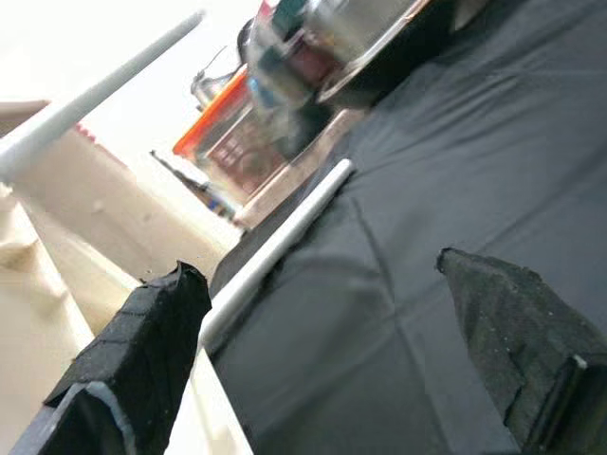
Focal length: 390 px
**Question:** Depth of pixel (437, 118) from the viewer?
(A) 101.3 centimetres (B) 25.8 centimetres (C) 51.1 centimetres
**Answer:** C

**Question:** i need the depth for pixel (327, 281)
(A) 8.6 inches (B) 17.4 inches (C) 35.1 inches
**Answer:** B

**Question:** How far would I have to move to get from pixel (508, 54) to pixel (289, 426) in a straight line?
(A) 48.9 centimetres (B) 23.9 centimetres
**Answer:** A

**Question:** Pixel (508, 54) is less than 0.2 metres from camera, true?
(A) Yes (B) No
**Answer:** B

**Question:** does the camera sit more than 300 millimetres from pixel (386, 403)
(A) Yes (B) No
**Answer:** B

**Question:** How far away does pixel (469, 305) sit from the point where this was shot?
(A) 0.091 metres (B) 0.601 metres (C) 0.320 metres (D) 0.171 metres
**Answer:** A

